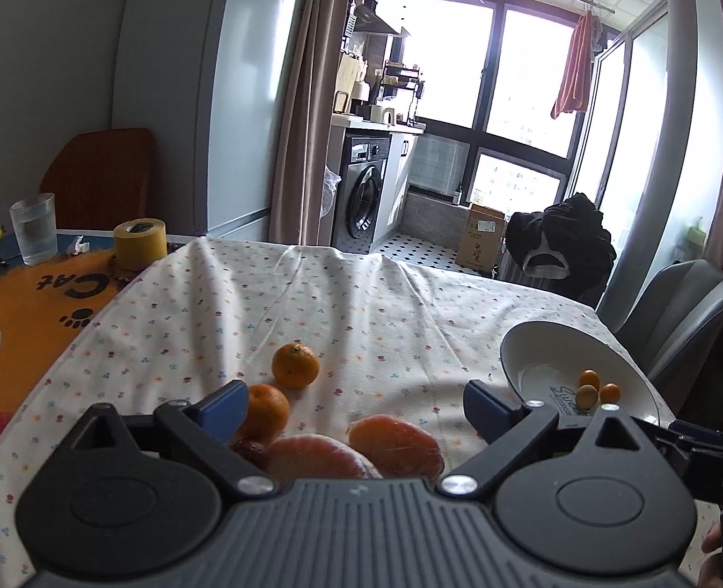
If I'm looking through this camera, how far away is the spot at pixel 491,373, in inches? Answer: 13.5in
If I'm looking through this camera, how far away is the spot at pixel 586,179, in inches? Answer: 77.1in
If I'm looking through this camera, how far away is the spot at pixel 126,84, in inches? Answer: 31.6in
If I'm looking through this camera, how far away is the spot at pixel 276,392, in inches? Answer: 9.3in
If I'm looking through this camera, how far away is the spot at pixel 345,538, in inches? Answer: 1.8in
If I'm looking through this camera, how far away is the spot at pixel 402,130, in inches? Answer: 85.4in
